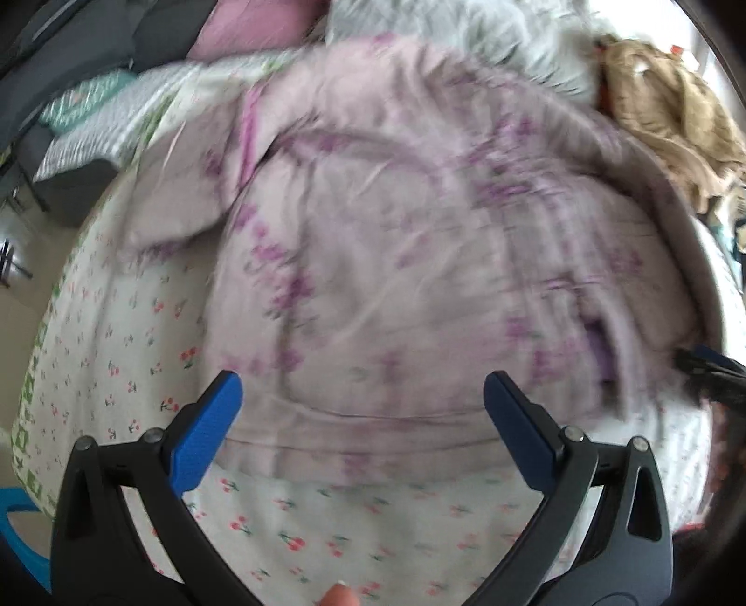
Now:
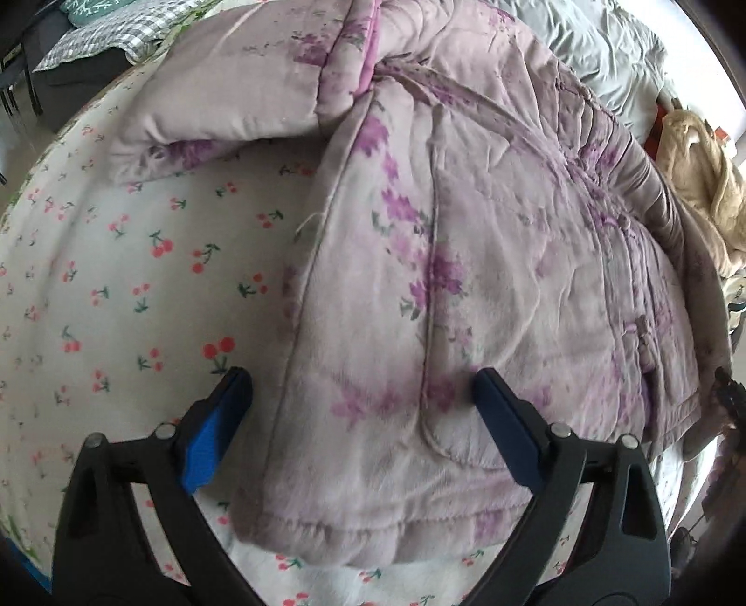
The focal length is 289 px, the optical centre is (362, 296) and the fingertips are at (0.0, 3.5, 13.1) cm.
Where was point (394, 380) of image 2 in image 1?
[259, 353]
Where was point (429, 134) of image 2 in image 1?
[304, 188]
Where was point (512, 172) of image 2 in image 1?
[380, 191]
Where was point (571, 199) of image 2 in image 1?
[458, 187]
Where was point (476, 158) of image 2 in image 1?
[343, 192]
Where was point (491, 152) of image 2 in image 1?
[360, 181]
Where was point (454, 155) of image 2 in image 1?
[320, 198]
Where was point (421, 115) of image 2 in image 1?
[296, 176]
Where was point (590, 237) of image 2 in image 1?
[477, 216]
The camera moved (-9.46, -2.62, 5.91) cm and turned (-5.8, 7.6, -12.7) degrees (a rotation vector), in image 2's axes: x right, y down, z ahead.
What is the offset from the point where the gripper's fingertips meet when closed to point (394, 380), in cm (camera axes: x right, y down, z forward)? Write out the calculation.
Match in image 1: (259, 353)
Lens distortion: small
Corrected for the turn = (259, 353) rotated by (5.8, -7.6, 12.7) degrees = (208, 296)
Parallax in x = 208 - 394 = -186 px
Pixels from centre = 208 - 362 = -154 px
Depth = (focal length * move right - pixels from centre * move ahead) / parallax = (289 * (-9.46) - (-154) * 5.91) / (-186) = (-2733.94 - (-910.14)) / (-186) = -1823.8 / (-186) = 9.8 cm
Right of the camera = (x - centre x) * depth / focal length = (394 - 362) * 9.8 / 289 = 1.1 cm
Down from the camera = (y - centre y) * depth / focal length = (380 - 296) * 9.8 / 289 = 2.8 cm
Offset = (right, down, depth) - fingertips = (1.1, 2.8, 9.8) - (0.0, 3.5, 13.1) = (1.1, -0.7, -3.3) cm
Between the fingers? maybe
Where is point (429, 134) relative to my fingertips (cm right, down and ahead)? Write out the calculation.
Match in image 1: (304, 188)
Lens distortion: too large to triangulate
Depth ~ 13.8 cm
Right of the camera ~ 3.7 cm
Down from the camera ~ -9.0 cm
Offset = (right, down, depth) - fingertips = (3.7, -9.0, 13.8) - (0.0, 3.5, 13.1) = (3.7, -12.5, 0.7) cm
Between the fingers? no
